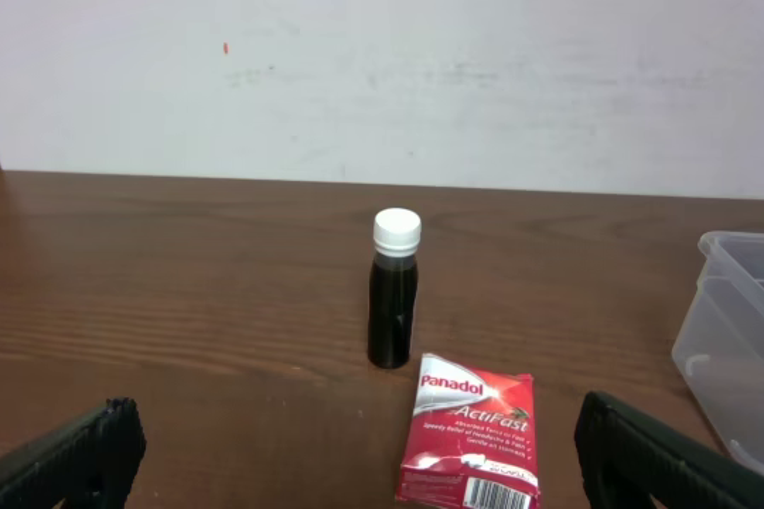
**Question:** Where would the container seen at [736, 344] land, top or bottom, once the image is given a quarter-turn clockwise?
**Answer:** Bottom

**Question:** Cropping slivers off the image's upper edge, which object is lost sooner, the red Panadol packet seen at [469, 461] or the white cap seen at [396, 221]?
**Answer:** The white cap

